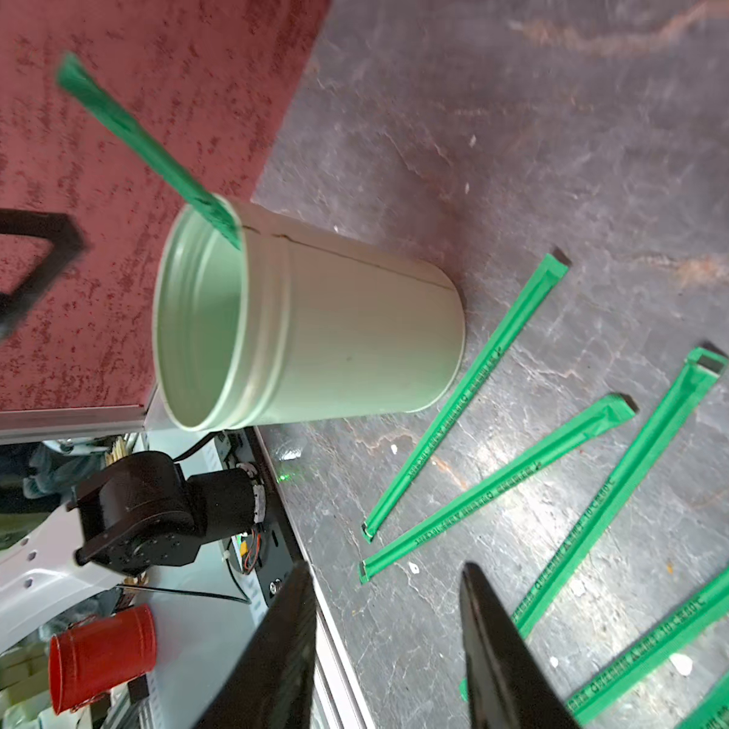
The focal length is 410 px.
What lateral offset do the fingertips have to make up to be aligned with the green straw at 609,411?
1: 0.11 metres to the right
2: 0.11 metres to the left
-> 1: 0.11 metres to the right
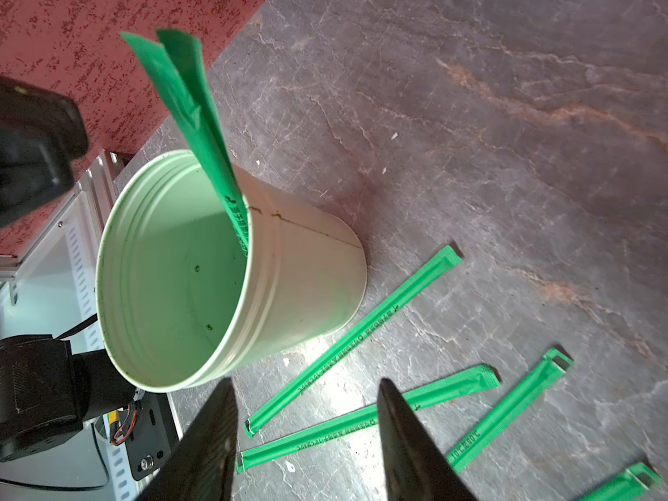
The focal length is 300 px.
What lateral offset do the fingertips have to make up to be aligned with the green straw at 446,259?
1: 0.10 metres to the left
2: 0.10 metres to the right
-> 2: 0.10 metres to the right
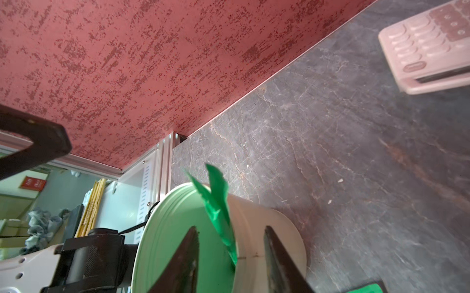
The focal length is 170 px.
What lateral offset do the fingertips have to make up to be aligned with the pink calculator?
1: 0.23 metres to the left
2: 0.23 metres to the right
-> 2: 0.23 metres to the right
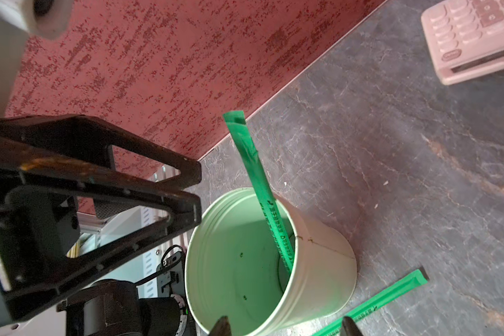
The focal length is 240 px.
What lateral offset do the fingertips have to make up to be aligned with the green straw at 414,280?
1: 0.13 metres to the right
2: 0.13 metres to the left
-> 1: 0.13 metres to the right
